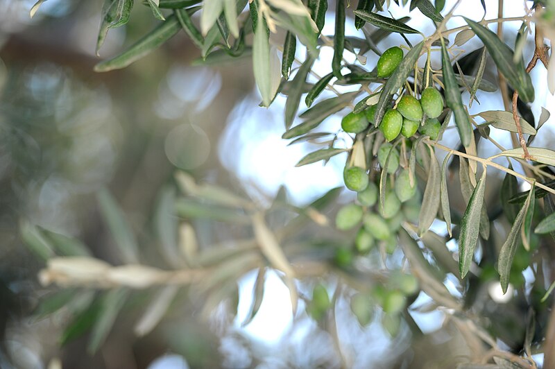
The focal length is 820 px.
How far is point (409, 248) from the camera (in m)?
0.589
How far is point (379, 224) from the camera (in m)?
0.536
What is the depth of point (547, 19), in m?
0.373
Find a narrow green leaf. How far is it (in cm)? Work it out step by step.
Pixel: (471, 227)
Edges: (461, 277), (485, 169)
Size in pixels = sqrt((485 - 461)^2 + (277 - 169)^2) = 111 px
Actual size ≈ 6.1 cm
Distance = focal length * actual size / size in pixels = 820 * 6.1 / 111 = 45.1 cm
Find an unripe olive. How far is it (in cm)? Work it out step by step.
Pixel: (404, 186)
Edges: (404, 170), (404, 201)
Size in pixels = 201 - 170 = 31 px
Actual size ≈ 1.9 cm
Distance = focal length * actual size / size in pixels = 820 * 1.9 / 31 = 50.3 cm
